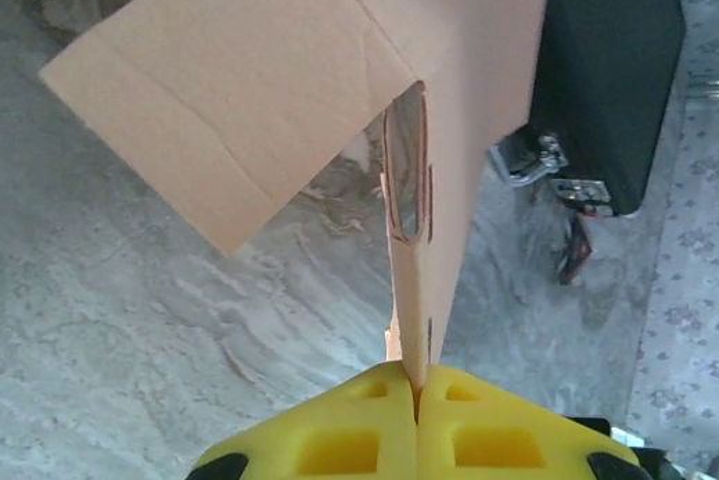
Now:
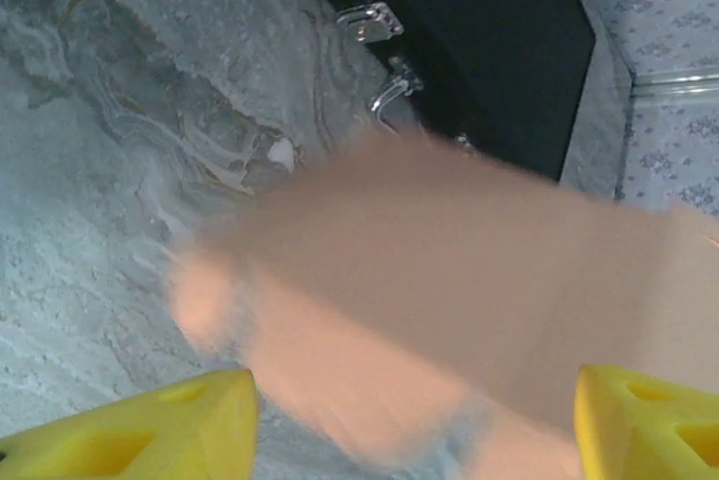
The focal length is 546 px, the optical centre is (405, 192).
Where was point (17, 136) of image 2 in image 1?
[29, 112]
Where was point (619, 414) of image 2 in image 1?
on the gripper
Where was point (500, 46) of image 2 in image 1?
[607, 31]
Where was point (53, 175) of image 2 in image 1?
[76, 168]
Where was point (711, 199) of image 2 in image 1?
out of view
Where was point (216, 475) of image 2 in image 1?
on the gripper
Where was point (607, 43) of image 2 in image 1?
hidden
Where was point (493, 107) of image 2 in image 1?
[595, 103]
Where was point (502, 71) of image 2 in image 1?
[606, 61]
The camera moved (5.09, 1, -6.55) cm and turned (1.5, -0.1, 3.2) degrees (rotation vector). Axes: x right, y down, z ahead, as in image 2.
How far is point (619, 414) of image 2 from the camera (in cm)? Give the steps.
In image 1: it moves with the camera, so can't triangulate
Depth: about 7.4 cm
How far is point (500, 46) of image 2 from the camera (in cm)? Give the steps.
In image 1: (607, 31)
Lens distortion: small
Corrected for the turn = (607, 31) rotated by (-1.5, 0.1, -3.2) degrees = (598, 35)
Disparity in x = 598 - 500 = 98 px
Pixels from centre = 598 - 405 = 193 px
Depth = (focal length * move right - pixels from centre * move ahead) / disparity = (546 * 5.09 - 193 * (-6.55)) / 98 = (2779.14 - (-1264.15)) / 98 = 4043.29 / 98 = 41.3 cm
